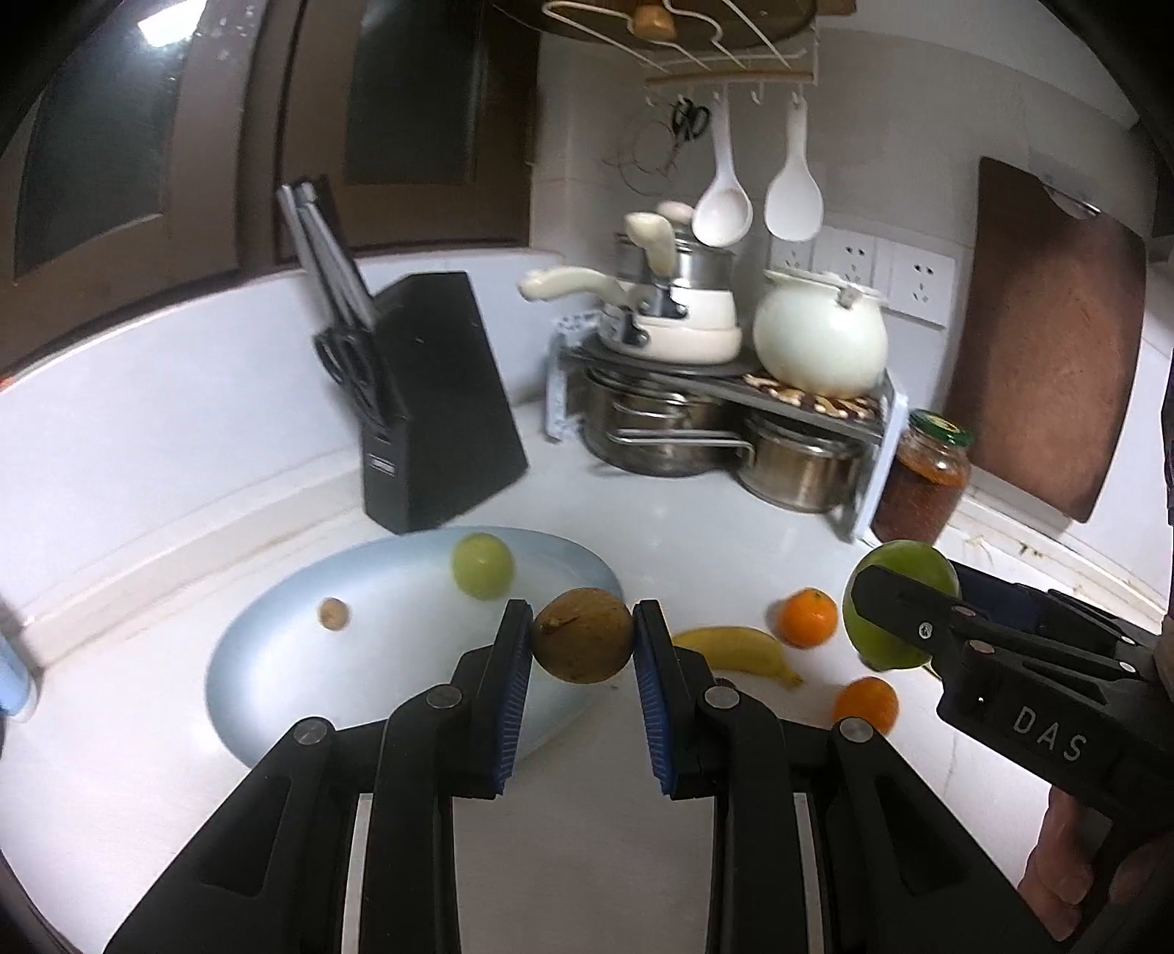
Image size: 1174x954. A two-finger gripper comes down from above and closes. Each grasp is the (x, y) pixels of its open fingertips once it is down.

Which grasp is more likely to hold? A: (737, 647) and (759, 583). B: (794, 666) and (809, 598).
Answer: B

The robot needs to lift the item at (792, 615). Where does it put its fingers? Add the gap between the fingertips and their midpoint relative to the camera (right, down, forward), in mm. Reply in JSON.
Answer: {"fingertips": [[759, 613], [847, 647]], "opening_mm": 78, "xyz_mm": [171, 102, 307]}

